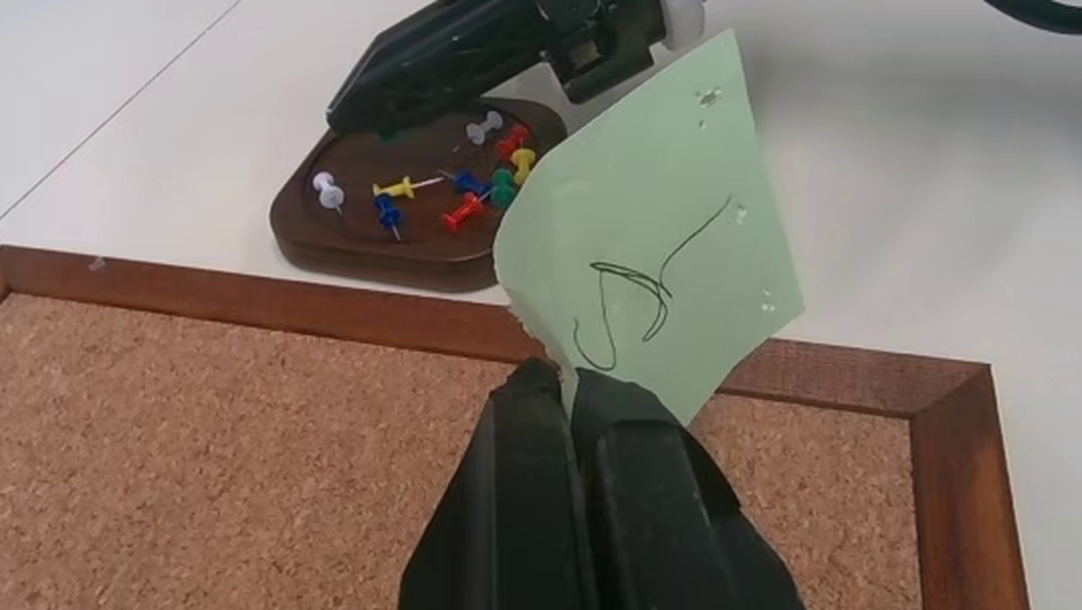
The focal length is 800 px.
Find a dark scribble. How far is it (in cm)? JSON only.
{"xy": [655, 285], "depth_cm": 12.7}
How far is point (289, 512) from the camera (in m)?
0.180
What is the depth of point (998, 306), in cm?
20.4
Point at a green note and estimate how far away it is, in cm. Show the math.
Pixel: (642, 245)
Edge pixels: (594, 120), (733, 366)
Apparent size = sqrt((733 - 594)^2 + (366 - 120)^2) = 283 px
True size: about 4.7 cm
Depth = focal length * true size / apparent size = 800 * 4.7 / 283 = 13.3 cm
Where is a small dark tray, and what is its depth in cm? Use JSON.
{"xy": [437, 259], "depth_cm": 23.1}
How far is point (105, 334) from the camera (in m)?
0.229
